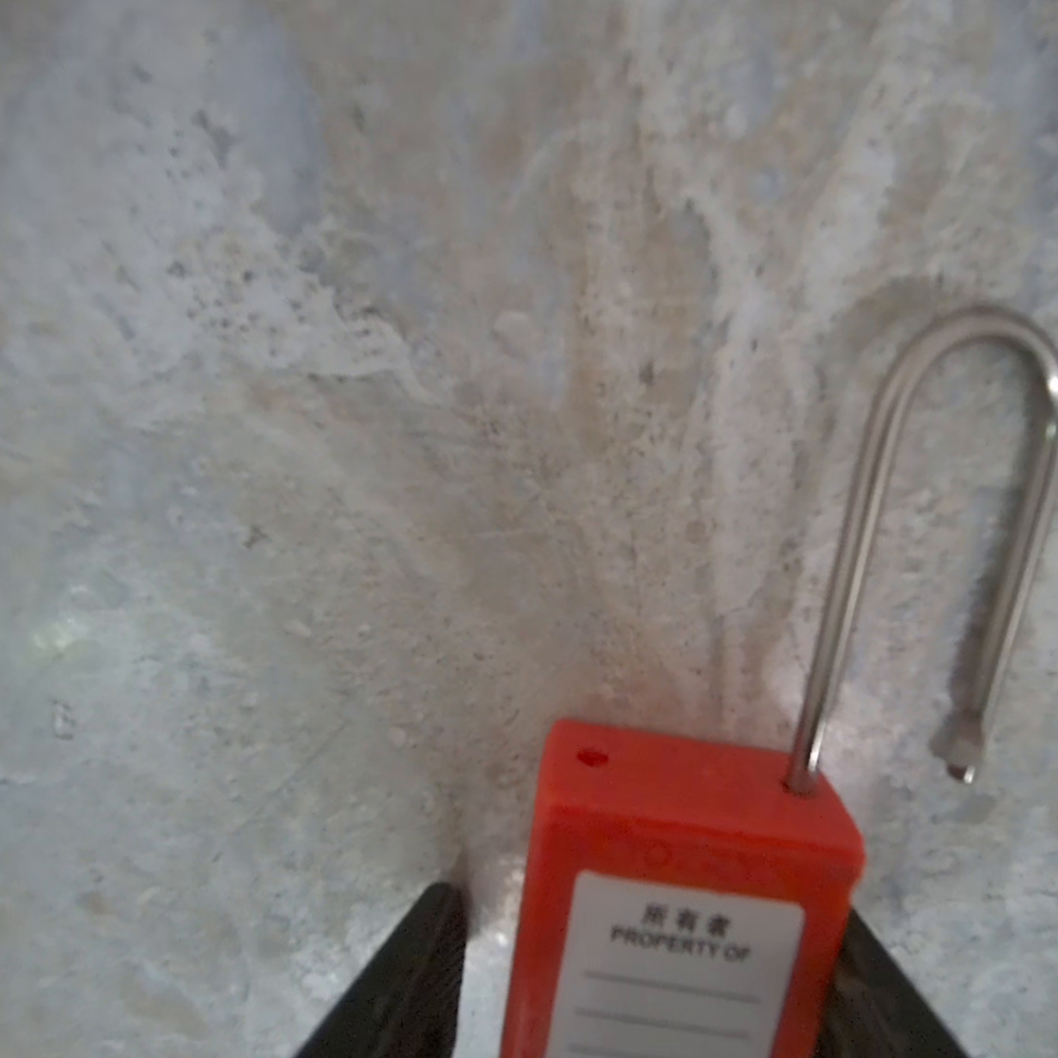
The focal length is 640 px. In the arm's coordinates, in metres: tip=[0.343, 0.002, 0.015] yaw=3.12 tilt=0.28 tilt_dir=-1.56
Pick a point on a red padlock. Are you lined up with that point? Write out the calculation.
Red padlock: pixel (694, 850)
Where the gripper would land: (607, 918)
Offset right in the image ≈ 0.010 m
Offset up in the image ≈ 0.023 m
Image right, in the arm's axes = (cos(yaw), sin(yaw)) = (cos(3.12), sin(3.12)) = (-1.000, 0.022)
Image up, in the arm's axes = (-sin(yaw), cos(yaw)) = (-0.022, -1.000)
Move = offset right × image right + offset up × image up = 0.010 × (-1.000, 0.022) + 0.023 × (-0.022, -1.000) = (-0.011, -0.023) m
New position = tip + move = (0.343, 0.002) + (-0.011, -0.023) = (0.332, -0.021) m
Distance to move = √((-0.011)² + (-0.023)²) = 0.025 m
Lined up (within 0.02 m)? 0.025 ≥ 0.02, so no
